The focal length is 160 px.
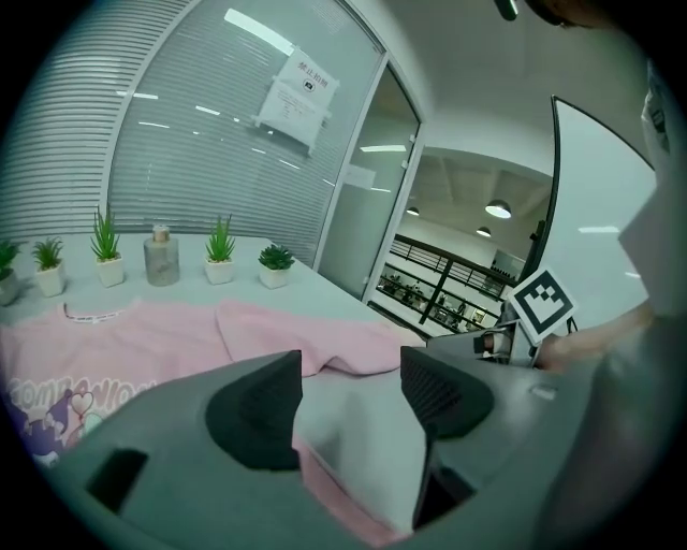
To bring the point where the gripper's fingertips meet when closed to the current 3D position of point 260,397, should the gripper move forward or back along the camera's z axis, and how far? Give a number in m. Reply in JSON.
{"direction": "back", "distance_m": 0.061}

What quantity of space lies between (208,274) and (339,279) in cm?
163.9

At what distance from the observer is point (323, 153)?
79.2 cm

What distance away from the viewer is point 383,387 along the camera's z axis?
177mm

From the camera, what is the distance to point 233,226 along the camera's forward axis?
2.059 feet

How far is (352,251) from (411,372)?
1.736 m

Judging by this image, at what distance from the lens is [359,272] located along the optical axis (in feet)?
6.170

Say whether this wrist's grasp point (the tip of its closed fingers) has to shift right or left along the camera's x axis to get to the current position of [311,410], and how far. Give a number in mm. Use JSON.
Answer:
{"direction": "left", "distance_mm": 44}

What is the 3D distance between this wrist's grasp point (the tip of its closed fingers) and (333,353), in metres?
0.122

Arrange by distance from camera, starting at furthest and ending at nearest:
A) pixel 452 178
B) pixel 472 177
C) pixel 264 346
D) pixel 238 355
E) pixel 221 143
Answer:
pixel 452 178
pixel 472 177
pixel 221 143
pixel 264 346
pixel 238 355

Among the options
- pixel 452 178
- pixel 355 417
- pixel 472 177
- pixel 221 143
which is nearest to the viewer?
pixel 355 417

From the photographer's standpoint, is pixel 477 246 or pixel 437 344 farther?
pixel 477 246

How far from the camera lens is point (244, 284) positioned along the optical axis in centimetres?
29.9

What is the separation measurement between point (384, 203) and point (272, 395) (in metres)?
1.858

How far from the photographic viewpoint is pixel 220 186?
516 millimetres

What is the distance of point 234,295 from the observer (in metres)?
0.255

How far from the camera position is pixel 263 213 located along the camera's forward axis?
712 mm

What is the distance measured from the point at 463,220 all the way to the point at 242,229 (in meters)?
5.134

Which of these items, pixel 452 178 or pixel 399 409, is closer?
pixel 399 409

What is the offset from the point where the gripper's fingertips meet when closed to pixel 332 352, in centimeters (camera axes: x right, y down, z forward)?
(-3.1, 6.0, 10.3)

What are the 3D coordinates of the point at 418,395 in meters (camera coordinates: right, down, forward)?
(0.036, 0.064, 0.068)

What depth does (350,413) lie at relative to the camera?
0.136 m

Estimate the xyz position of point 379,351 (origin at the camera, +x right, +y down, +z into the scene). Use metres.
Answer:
(0.048, 0.126, 0.238)

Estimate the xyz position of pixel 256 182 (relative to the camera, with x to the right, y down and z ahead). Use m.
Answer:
(-0.421, -0.407, 0.620)

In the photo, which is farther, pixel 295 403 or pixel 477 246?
pixel 477 246

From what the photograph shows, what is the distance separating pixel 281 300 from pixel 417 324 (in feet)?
6.080

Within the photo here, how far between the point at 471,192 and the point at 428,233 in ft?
5.851
